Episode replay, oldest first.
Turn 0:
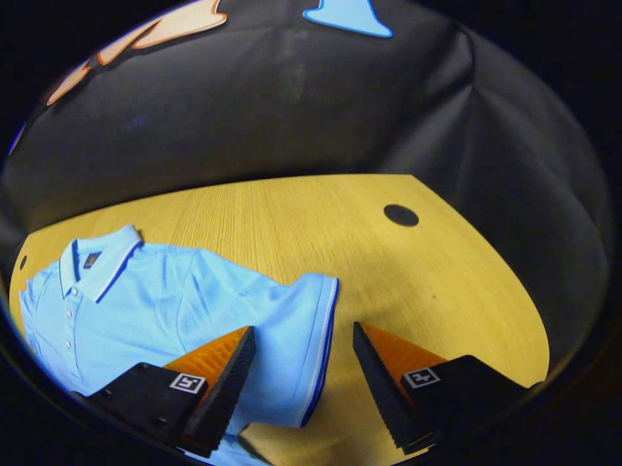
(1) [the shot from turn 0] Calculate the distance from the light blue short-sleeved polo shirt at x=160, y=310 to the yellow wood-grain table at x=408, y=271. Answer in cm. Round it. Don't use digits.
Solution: twenty-five centimetres
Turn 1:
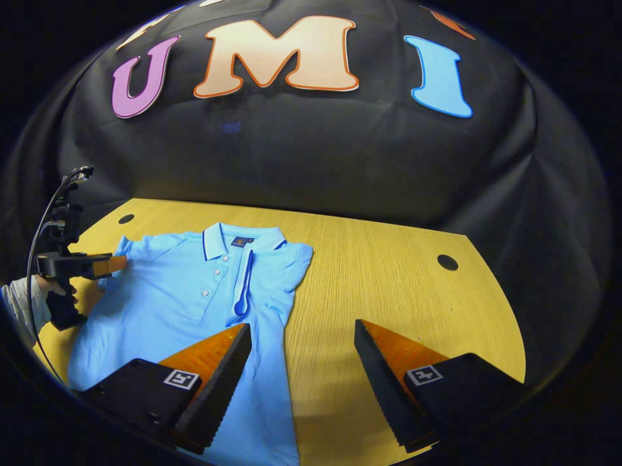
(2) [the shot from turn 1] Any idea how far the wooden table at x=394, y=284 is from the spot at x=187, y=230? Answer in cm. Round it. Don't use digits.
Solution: forty-four centimetres
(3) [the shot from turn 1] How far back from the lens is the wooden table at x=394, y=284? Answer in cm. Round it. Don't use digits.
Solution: thirty-two centimetres
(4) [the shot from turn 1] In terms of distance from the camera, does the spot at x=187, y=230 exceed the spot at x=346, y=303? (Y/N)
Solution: Y
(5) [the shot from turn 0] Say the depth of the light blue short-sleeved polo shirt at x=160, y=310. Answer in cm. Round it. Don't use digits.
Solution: fourteen centimetres
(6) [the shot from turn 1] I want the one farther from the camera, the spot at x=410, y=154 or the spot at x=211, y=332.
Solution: the spot at x=410, y=154
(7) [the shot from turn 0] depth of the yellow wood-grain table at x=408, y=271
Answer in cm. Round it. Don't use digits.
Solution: twenty centimetres
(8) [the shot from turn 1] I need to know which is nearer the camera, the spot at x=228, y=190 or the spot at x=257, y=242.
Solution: the spot at x=257, y=242
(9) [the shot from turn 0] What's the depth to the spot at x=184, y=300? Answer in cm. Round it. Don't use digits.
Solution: fifteen centimetres
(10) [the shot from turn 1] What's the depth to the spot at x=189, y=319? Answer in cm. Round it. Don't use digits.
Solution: twenty-three centimetres
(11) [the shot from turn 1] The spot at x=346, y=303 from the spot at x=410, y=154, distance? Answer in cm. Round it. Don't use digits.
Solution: thirty-eight centimetres
